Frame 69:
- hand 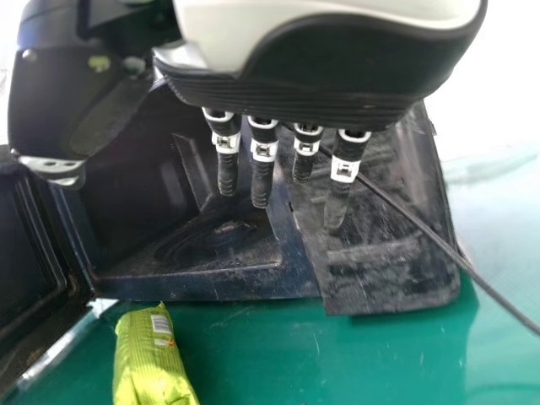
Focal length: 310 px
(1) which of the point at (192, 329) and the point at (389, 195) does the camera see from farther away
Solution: Of the point at (192, 329) and the point at (389, 195), the one with the larger depth is the point at (192, 329).
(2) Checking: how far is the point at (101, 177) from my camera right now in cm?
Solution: The point at (101, 177) lies at roughly 42.5 cm from the camera.
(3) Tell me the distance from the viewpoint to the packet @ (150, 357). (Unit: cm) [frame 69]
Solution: Relative to the camera, the packet @ (150, 357) sits at a depth of 17.4 cm.
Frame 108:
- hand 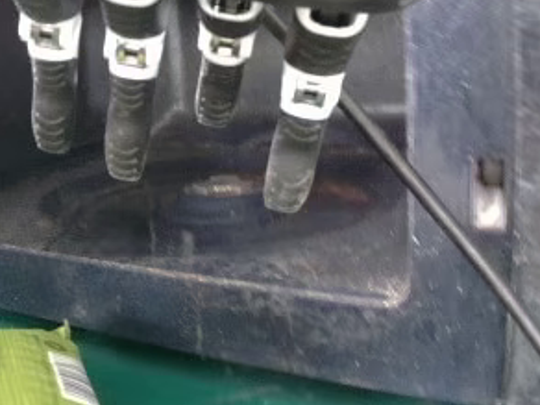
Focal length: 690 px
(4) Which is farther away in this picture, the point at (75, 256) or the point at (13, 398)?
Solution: As for the point at (75, 256) and the point at (13, 398), the farther away is the point at (75, 256).
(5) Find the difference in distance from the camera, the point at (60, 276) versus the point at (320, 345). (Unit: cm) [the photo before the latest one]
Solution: The front-to-back separation from the point at (320, 345) back to the point at (60, 276) is 10.8 cm.
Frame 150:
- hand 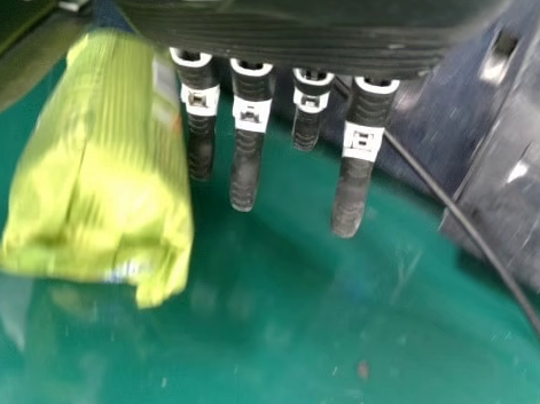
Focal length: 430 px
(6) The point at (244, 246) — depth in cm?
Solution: The point at (244, 246) is at a depth of 17.2 cm.
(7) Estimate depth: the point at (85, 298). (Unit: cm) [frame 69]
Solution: Seen from the camera, the point at (85, 298) lies at a depth of 35.7 cm.
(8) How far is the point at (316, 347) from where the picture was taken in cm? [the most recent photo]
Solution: The camera is separated from the point at (316, 347) by 14.1 cm.
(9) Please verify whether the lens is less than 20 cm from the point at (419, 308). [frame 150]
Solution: yep
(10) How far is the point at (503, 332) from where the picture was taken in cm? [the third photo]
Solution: From where the picture was taken, the point at (503, 332) is about 16.1 cm away.
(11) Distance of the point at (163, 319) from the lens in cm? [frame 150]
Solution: The point at (163, 319) is at a depth of 13.7 cm.
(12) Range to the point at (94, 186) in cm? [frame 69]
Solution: Along the camera's viewing axis, the point at (94, 186) is 40.9 cm out.
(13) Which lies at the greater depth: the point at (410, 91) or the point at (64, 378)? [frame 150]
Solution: Of the point at (410, 91) and the point at (64, 378), the one farther from the camera is the point at (410, 91).
